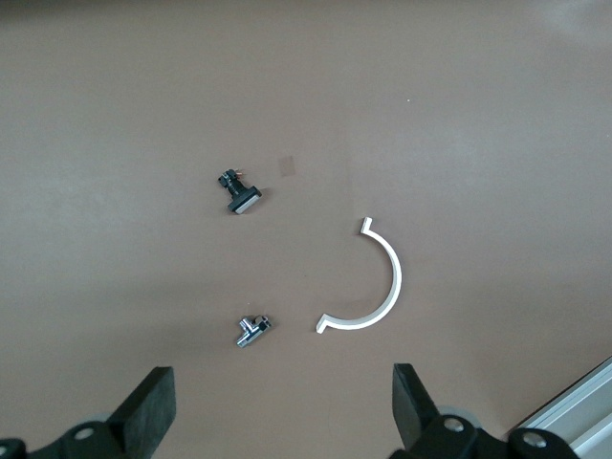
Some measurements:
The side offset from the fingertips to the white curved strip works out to four centimetres right.
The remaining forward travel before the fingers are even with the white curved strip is forty-one centimetres.
